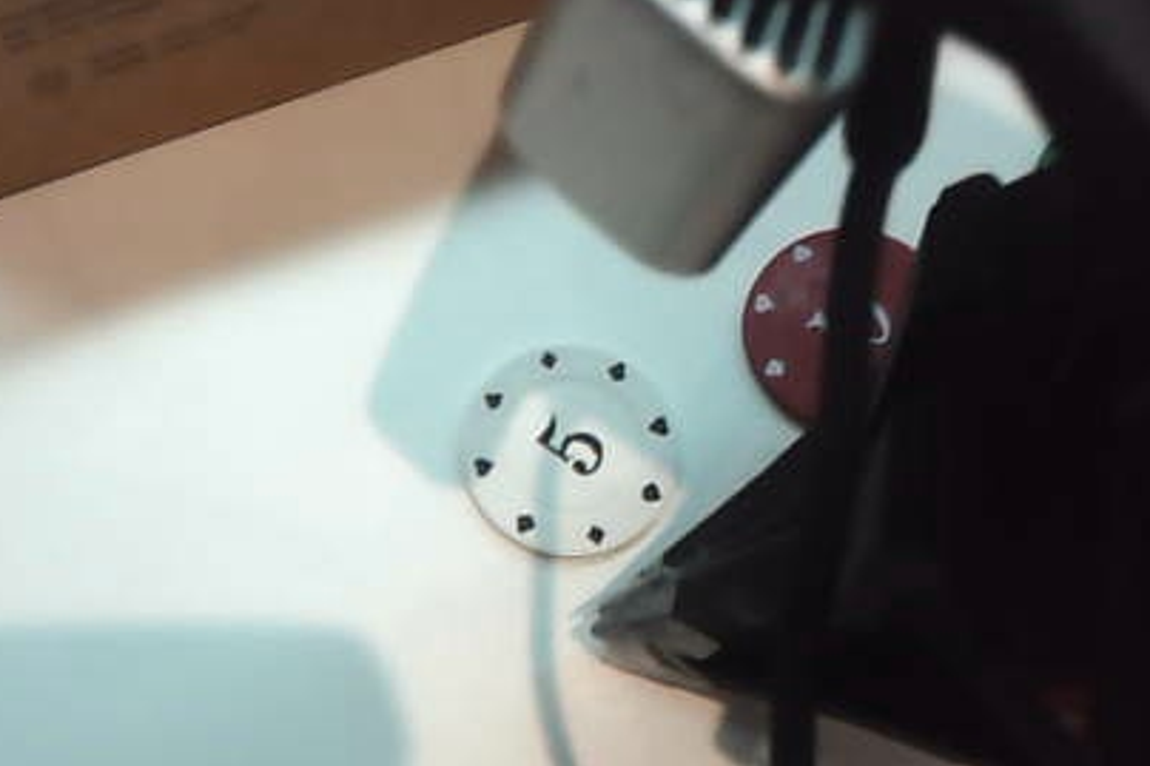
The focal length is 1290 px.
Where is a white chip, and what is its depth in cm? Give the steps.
Location: (570, 434)
Edges: (462, 451), (673, 451)
Span in pixels = 673 − 462 = 211 px
Physical span ≈ 3.8 cm
Distance = focal length × physical span ÷ span in pixels = 1290 × 3.8 ÷ 211 = 23.2 cm
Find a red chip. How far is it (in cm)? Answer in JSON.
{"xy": [787, 306], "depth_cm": 23.6}
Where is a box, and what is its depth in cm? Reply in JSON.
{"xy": [1, 21], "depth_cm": 19.9}
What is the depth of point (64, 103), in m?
0.220
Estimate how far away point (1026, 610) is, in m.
0.128
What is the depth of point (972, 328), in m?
0.146
